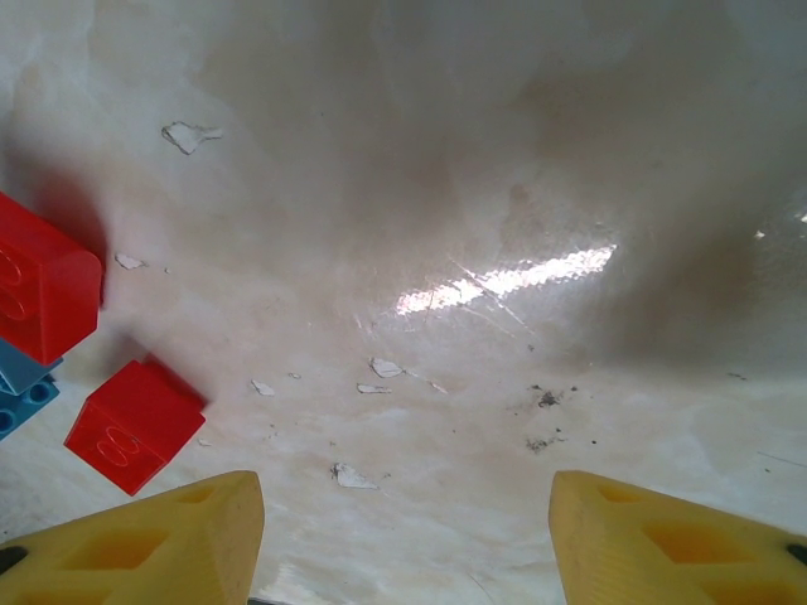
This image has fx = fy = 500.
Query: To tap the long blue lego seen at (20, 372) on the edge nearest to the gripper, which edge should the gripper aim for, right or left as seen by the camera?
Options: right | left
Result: right
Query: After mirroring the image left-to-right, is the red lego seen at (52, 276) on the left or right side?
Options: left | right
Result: right
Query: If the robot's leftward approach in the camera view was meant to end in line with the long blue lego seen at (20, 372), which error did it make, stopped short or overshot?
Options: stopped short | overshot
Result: stopped short
